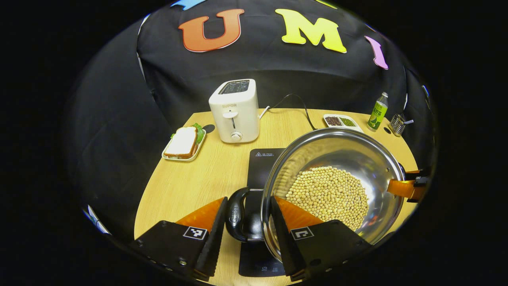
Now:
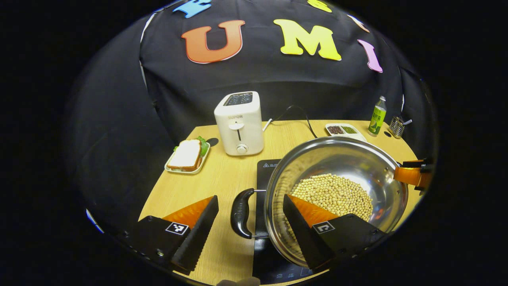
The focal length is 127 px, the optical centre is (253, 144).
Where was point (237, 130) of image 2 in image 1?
[231, 118]
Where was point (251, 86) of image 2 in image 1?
[249, 74]
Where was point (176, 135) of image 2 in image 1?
[174, 122]
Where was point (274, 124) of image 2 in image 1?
[271, 111]
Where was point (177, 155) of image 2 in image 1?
[173, 142]
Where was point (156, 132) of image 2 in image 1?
[154, 120]
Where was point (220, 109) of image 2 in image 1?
[215, 97]
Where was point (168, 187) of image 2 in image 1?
[165, 175]
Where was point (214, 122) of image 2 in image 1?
[209, 110]
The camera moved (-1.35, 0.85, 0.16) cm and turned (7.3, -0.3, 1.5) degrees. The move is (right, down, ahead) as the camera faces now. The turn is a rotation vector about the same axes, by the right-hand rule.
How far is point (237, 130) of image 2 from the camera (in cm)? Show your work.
Same point in image 1: (231, 118)
Lens distortion: small
Corrected for the turn = (231, 118) rotated by (-7.3, 0.3, -1.5) degrees = (232, 135)
Parallax in x = 232 − 237 = -5 px, too small to triangulate
Depth by eye ≈ 30.4 cm
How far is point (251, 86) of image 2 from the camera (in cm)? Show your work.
Same point in image 1: (249, 74)
Lens distortion: too large to triangulate
Depth by eye ≈ 50.1 cm
